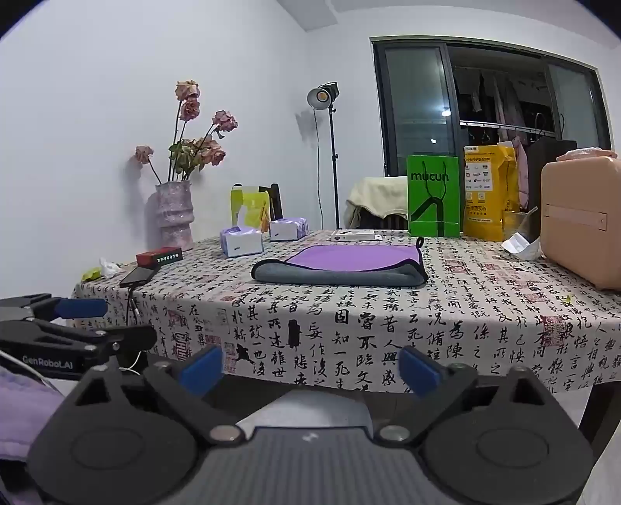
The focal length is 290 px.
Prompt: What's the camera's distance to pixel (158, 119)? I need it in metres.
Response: 0.828 m

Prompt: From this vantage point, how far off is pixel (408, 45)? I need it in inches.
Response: 70.9 in

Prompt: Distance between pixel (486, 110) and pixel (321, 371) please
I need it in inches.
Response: 144.9 in

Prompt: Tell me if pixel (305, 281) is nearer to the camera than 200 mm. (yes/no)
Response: no

